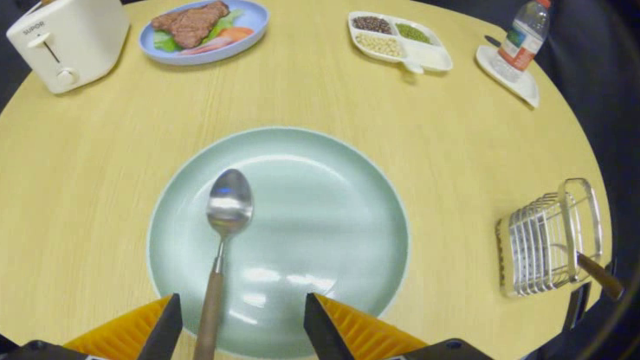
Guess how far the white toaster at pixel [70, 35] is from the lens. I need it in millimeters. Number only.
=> 181
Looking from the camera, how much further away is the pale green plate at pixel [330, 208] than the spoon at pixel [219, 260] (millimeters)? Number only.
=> 54
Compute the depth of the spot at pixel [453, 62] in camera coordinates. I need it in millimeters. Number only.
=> 402
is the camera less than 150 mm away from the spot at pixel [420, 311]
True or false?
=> false
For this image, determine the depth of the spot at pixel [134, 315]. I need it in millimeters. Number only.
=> 95
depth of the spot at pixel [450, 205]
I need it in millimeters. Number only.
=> 266
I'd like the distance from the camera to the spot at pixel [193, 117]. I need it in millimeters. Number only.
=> 277
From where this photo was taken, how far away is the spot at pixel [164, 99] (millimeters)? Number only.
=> 286
